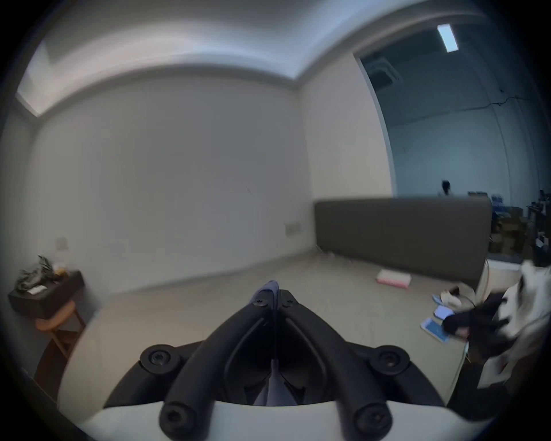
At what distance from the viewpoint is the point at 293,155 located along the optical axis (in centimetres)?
154.1

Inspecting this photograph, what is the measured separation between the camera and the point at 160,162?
974 millimetres

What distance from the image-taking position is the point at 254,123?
132.4 cm

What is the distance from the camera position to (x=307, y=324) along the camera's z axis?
6.9 cm

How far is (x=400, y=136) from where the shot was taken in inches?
115.12

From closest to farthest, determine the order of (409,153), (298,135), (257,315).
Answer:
(257,315), (298,135), (409,153)

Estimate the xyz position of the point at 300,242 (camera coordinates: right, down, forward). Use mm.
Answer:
(245, 209, 1606)

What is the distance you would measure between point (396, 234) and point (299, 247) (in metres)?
0.930

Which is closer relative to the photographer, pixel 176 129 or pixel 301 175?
pixel 176 129

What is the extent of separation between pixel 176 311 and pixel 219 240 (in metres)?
0.625

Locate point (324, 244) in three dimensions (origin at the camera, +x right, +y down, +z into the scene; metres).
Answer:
(0.472, 0.221, 1.519)

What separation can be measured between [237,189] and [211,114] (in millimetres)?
714

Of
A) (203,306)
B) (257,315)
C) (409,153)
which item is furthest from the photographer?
(409,153)

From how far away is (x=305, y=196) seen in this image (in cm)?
162.0

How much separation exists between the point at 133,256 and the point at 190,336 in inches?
30.97

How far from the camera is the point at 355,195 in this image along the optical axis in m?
1.203

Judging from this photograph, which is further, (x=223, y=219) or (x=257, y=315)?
(x=223, y=219)

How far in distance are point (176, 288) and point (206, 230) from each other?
51.6 cm

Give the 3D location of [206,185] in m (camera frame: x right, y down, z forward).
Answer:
(-0.533, -0.273, 1.160)

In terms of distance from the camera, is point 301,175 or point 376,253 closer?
point 376,253

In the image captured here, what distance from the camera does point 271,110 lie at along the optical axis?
1402 mm

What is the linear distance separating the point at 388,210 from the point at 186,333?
4.449 feet

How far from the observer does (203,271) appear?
3.841 feet
